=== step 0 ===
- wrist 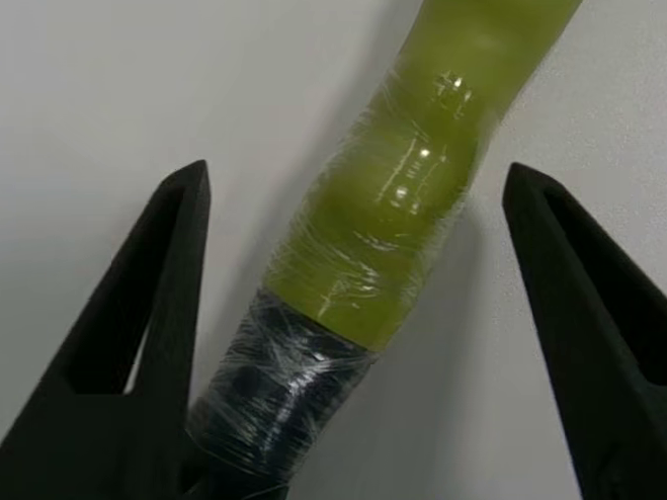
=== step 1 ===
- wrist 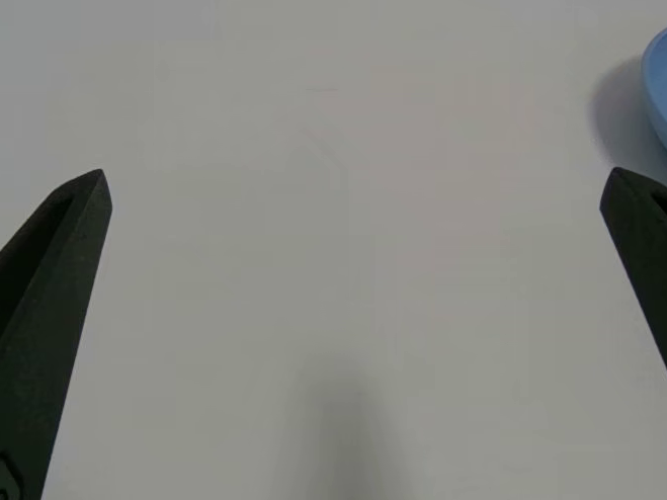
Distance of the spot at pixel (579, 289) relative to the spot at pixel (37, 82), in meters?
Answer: 0.278m
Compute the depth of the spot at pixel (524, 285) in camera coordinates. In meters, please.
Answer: 0.239m
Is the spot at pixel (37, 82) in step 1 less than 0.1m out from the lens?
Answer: Nope
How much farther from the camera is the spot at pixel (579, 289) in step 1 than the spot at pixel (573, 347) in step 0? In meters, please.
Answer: 0.139m
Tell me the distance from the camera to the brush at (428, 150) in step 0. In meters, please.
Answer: 0.123m
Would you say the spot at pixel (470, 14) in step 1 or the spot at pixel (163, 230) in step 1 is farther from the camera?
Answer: The spot at pixel (470, 14) in step 1
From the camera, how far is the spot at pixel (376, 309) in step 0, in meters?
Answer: 0.124m
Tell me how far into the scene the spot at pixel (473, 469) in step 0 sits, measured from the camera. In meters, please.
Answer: 0.148m
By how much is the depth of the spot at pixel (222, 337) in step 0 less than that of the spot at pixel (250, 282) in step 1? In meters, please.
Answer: 0.082m
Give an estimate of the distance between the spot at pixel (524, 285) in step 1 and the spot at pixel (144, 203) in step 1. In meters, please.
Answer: 0.152m
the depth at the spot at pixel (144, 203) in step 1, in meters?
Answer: 0.265m
